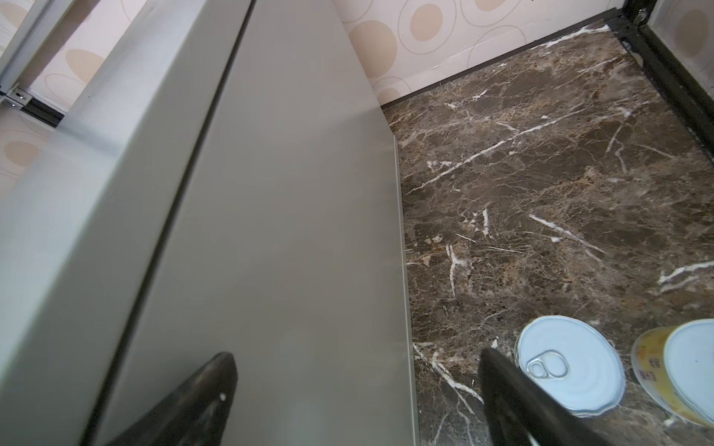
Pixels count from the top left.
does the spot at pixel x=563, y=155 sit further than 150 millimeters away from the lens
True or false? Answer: True
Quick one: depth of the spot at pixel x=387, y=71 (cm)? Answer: The spot at pixel x=387, y=71 has a depth from the camera of 54.0 centimeters.
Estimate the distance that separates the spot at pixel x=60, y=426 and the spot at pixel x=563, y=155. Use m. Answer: Straight-line distance, the spot at pixel x=60, y=426 to the spot at pixel x=563, y=155: 0.487 meters.
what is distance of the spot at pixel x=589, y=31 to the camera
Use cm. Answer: The estimated depth of the spot at pixel x=589, y=31 from the camera is 41.1 centimeters.
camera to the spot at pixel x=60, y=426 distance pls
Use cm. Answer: The distance from the camera to the spot at pixel x=60, y=426 is 6.3 centimeters.
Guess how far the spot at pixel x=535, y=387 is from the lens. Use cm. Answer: Relative to the camera, the spot at pixel x=535, y=387 sits at a depth of 7.2 centimeters.
